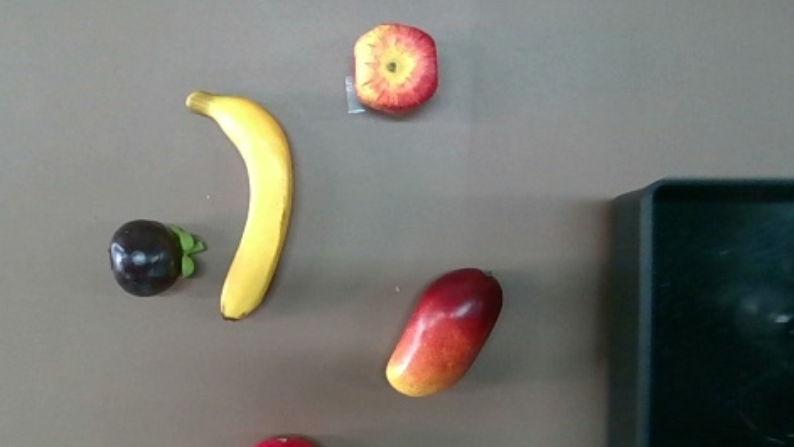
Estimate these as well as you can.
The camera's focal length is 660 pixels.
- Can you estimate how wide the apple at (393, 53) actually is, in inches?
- 2.4 inches
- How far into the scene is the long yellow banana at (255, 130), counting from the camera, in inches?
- 20.5 inches
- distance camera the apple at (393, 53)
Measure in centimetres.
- 48.1 centimetres
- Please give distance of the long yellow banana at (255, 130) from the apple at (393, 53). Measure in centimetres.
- 12.7 centimetres
